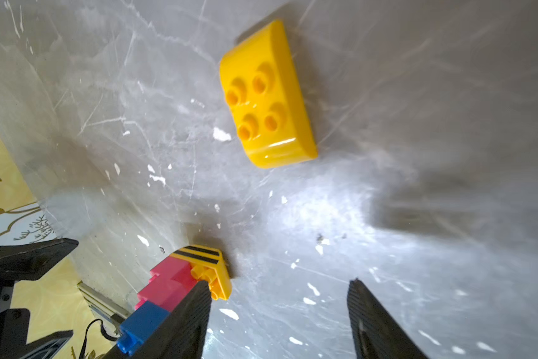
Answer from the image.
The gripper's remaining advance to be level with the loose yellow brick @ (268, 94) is 4.0 centimeters.
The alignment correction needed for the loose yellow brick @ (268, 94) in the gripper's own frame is 0.3 centimeters left and 7.3 centimeters up.
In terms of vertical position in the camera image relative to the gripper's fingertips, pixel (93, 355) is further down.
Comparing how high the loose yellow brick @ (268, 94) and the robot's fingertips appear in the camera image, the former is higher.
